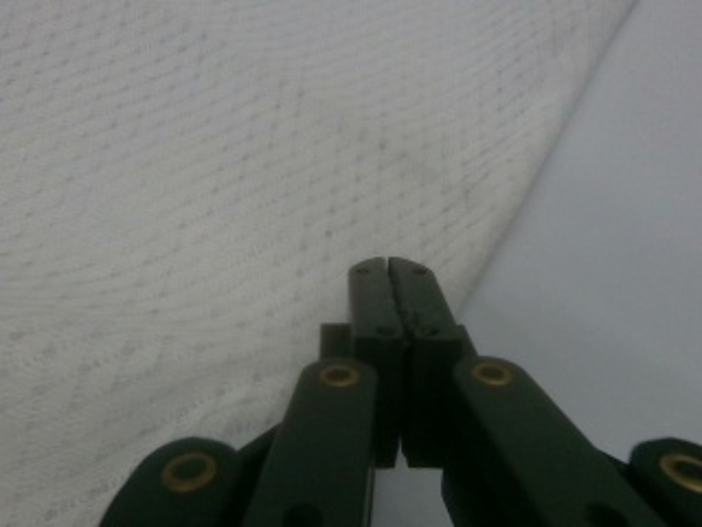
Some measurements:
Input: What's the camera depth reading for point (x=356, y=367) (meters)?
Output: About 0.072 m.
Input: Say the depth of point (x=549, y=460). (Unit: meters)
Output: 0.053 m or so.
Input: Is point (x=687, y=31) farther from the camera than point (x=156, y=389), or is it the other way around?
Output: Point (x=687, y=31) lies farther out.
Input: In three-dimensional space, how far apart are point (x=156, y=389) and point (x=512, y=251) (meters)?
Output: Approximately 0.110 m.
